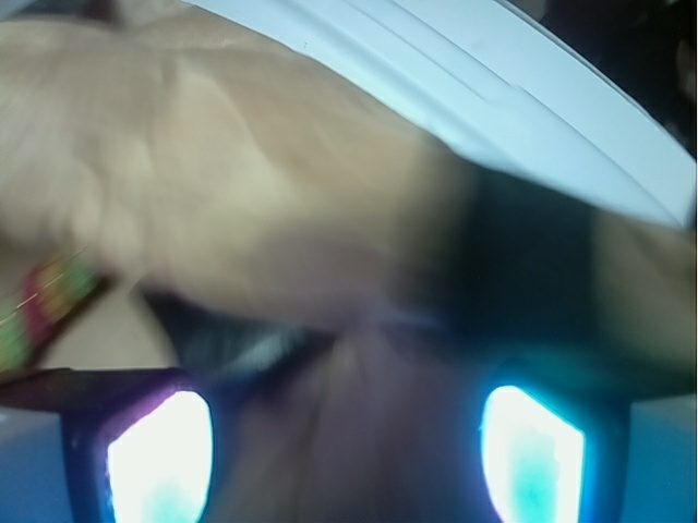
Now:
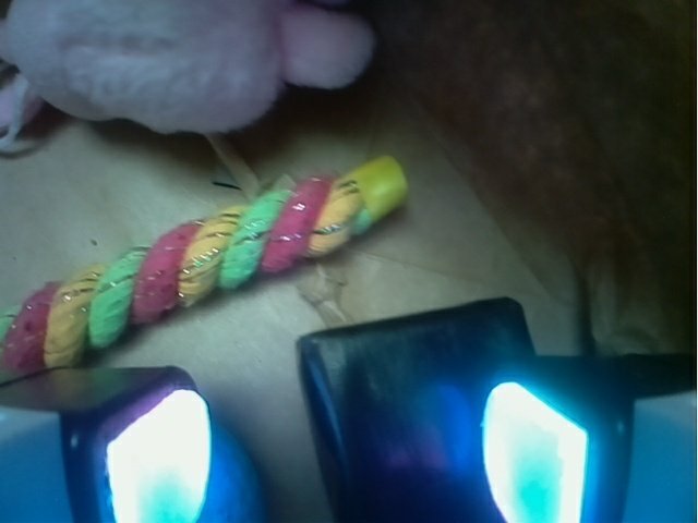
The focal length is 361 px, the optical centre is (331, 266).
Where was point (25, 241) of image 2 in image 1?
out of view
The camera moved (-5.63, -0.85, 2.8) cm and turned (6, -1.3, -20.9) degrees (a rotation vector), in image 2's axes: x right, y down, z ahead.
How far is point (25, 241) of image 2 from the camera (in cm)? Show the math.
In image 1: out of view, so can't triangulate
Depth ≈ 8.8 cm
